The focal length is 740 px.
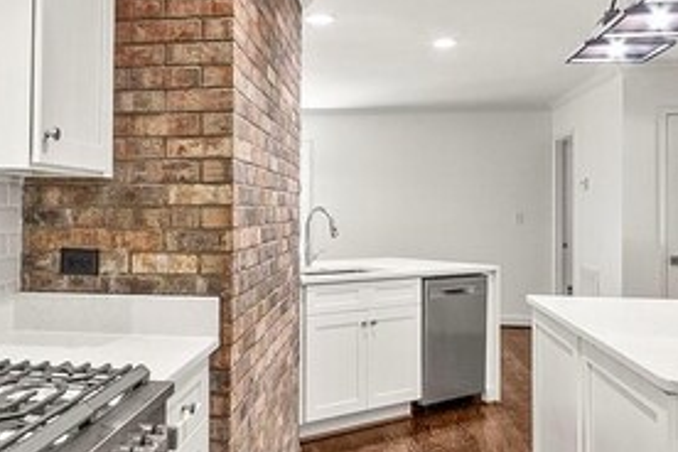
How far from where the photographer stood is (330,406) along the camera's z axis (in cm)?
411

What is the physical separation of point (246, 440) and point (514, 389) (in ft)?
11.7

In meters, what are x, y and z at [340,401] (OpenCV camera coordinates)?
(-0.01, 0.97, 4.17)

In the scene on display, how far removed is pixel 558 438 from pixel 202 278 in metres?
1.53

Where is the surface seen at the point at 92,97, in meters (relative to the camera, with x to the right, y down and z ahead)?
(-0.67, -0.35, 1.91)

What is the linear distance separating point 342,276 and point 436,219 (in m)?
4.43

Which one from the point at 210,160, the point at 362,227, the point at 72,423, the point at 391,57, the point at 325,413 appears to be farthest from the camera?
the point at 362,227

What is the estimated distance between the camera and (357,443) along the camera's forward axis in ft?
13.6

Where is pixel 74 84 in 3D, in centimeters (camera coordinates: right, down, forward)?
(-68, -36, 182)

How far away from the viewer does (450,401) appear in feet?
16.3

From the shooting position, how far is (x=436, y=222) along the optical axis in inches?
332

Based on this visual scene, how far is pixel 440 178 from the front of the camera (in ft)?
27.6

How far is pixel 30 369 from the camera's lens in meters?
1.53

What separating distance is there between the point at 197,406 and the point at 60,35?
3.27 feet

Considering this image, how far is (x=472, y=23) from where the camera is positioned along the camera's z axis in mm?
4570

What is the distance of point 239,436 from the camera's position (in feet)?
7.14

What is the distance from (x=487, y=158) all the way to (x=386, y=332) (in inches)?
172

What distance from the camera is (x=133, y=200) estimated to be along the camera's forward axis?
6.87 feet

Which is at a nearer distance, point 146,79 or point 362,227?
point 146,79

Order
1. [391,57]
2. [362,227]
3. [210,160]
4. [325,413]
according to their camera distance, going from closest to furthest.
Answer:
[210,160] → [325,413] → [391,57] → [362,227]

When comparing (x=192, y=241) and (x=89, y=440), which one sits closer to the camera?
(x=89, y=440)

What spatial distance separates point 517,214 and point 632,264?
2.43m

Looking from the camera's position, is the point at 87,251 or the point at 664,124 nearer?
the point at 87,251
